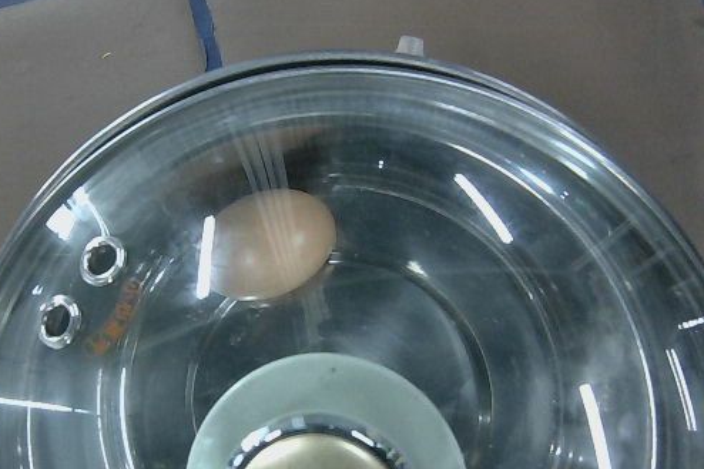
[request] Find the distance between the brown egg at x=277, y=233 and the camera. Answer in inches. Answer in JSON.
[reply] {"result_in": 10.4}
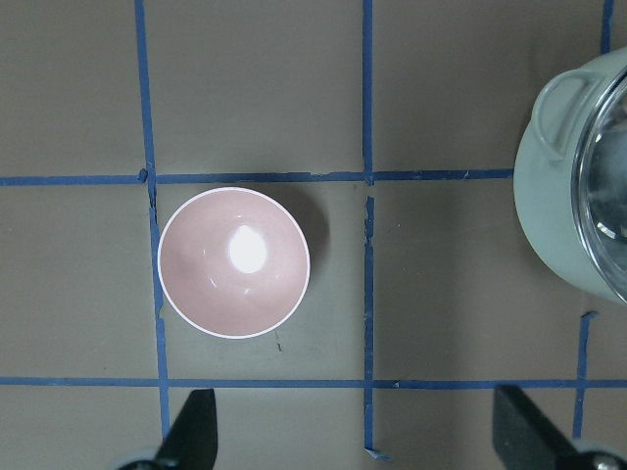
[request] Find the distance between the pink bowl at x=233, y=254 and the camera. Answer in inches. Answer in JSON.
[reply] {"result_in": 19.6}
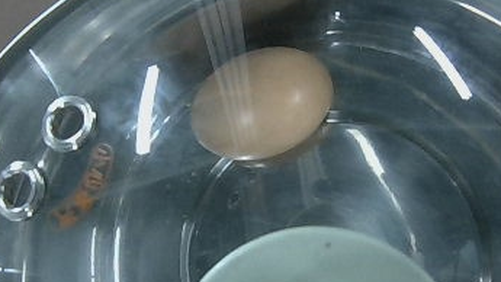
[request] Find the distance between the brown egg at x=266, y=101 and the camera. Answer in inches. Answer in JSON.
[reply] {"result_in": 10.2}
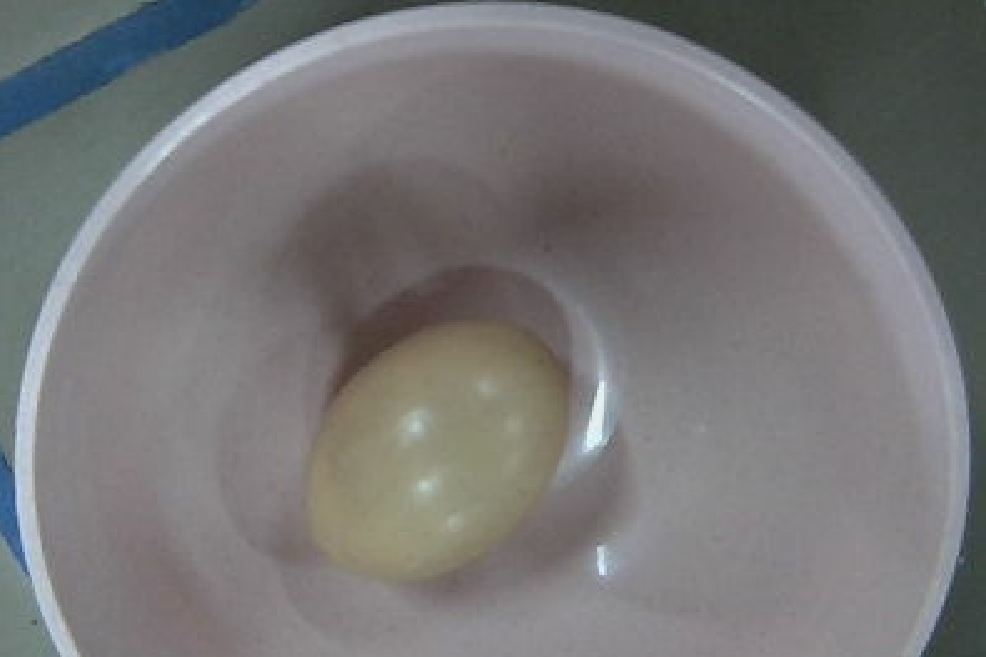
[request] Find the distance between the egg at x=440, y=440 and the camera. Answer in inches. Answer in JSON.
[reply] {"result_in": 8.4}
